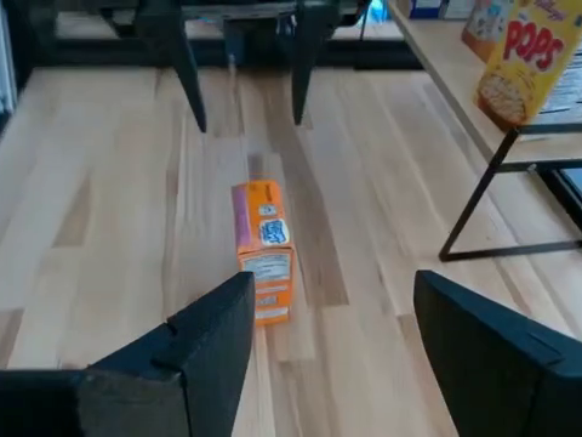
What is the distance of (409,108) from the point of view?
0.632 meters

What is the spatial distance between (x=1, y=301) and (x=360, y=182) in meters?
0.410

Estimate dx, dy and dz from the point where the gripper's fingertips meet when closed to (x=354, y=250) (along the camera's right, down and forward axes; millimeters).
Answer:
(58, 17, 335)

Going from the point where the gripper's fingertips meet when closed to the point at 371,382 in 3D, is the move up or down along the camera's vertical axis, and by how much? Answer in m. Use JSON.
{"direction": "down", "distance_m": 0.129}

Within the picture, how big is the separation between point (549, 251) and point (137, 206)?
1.616 ft

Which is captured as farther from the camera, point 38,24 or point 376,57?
point 376,57

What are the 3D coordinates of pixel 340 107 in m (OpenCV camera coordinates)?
(0.078, -0.175, 0.620)

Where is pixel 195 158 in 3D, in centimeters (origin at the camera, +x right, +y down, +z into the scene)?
(-12.5, -7.9, 52.3)

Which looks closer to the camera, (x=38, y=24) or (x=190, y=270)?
(x=190, y=270)

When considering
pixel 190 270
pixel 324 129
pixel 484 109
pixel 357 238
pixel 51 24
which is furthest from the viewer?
pixel 51 24

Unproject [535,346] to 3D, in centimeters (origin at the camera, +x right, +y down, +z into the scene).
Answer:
(4.0, 2.1, 6.2)

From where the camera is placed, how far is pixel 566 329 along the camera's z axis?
396 millimetres

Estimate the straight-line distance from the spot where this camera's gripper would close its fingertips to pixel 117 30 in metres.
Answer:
0.264

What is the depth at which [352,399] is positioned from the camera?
13.40 inches

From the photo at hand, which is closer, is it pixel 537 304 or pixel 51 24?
pixel 537 304

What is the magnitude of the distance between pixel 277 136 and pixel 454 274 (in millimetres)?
299

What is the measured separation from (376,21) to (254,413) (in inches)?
28.66

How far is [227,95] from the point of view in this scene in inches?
24.42

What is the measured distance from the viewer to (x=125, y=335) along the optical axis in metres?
0.365

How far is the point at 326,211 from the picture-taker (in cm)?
47.9

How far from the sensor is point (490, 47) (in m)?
0.430

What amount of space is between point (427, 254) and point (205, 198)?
0.269m

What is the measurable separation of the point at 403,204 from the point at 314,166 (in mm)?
126

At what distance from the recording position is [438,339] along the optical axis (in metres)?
0.089

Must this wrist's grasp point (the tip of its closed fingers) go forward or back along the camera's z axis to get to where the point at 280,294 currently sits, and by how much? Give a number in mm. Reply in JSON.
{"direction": "forward", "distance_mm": 226}

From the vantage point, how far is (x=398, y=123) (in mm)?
605

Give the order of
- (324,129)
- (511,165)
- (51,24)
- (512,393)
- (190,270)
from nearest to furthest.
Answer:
(512,393) < (511,165) < (190,270) < (324,129) < (51,24)
